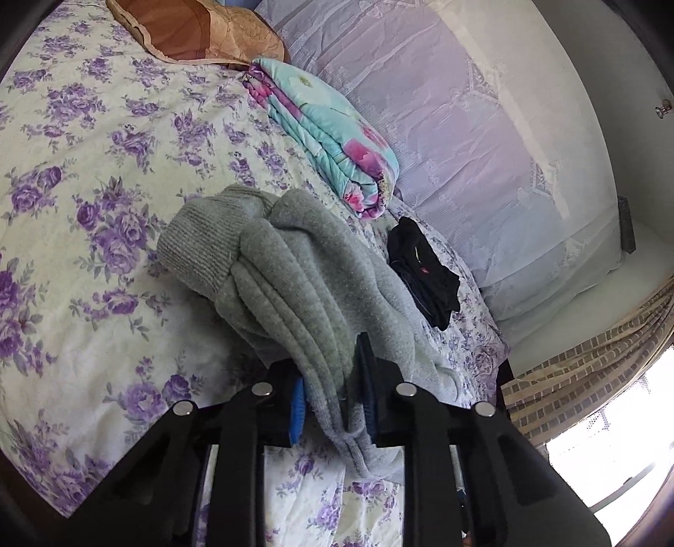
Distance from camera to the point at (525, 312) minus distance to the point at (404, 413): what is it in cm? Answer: 94.0 centimeters
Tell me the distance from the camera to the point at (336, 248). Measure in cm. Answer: 12.0 centimeters
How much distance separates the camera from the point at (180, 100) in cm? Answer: 22.4 centimeters
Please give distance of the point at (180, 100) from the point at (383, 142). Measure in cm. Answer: 65.4 centimeters
